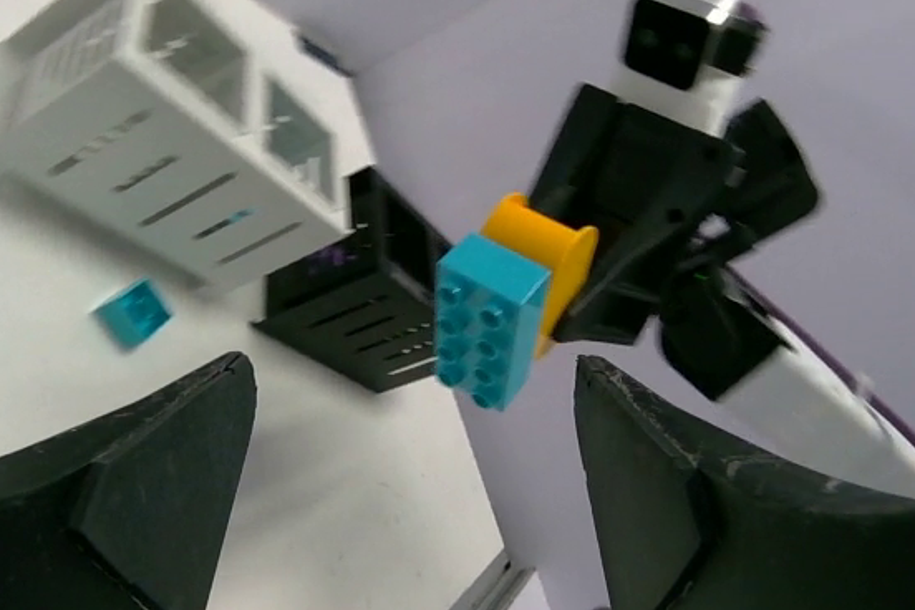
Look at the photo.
Query: Does the white container near column 151, row 123 lie within pixel columns 0 to width / 2?
a: yes b: no
Result: a: yes
Query: Would a positive result for the width of the cyan lego near column 489, row 287 minus the width of the white container near column 151, row 123 indicate a calculation mistake?
a: yes b: no
Result: a: yes
Query: If I'm setting the cyan lego near column 489, row 287 down, will it need less room than the white container near column 151, row 123?
a: yes b: no
Result: a: yes
